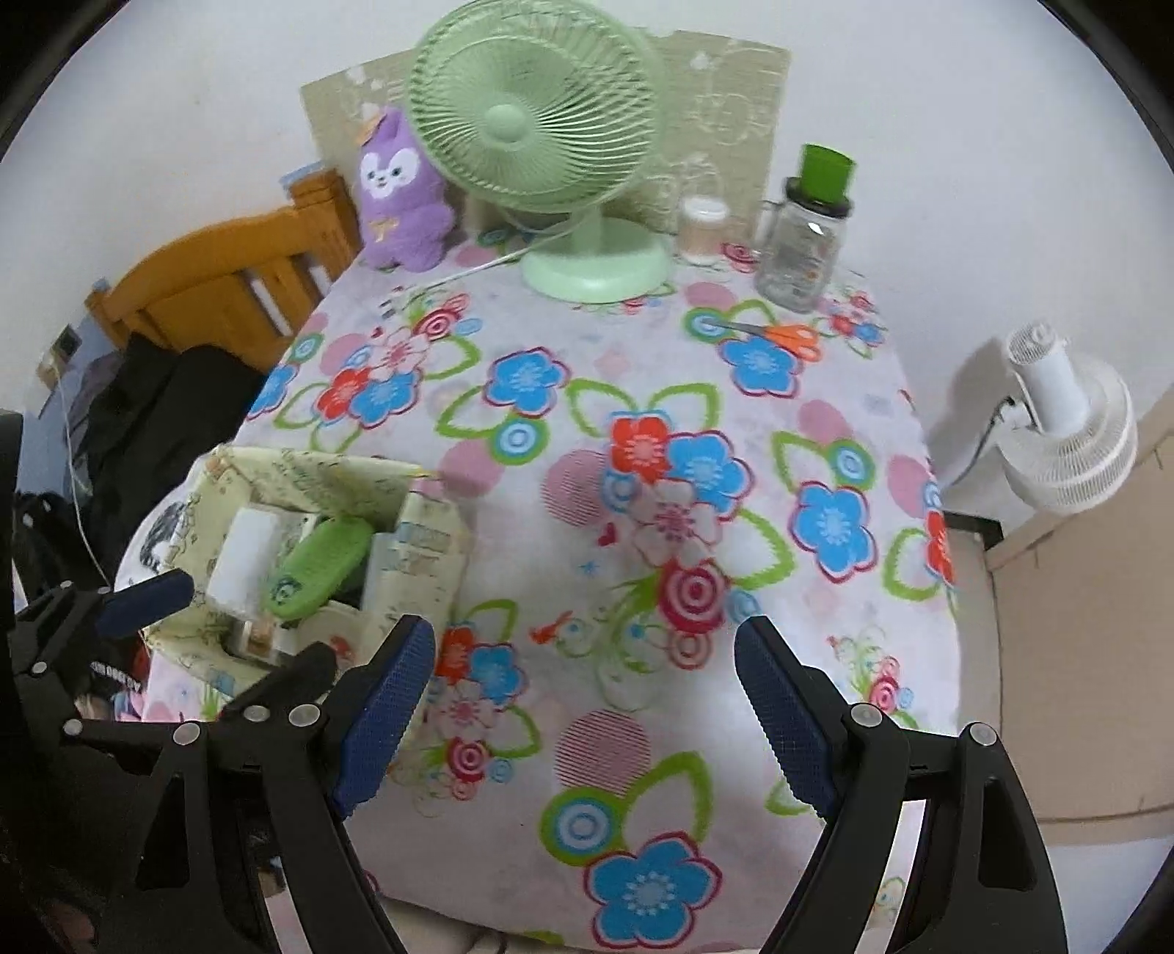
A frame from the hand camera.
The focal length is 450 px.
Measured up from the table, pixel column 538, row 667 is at 0 millimetres.
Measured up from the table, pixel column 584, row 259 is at 22 millimetres.
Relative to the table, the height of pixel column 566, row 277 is 17 millimetres.
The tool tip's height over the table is 164 millimetres.
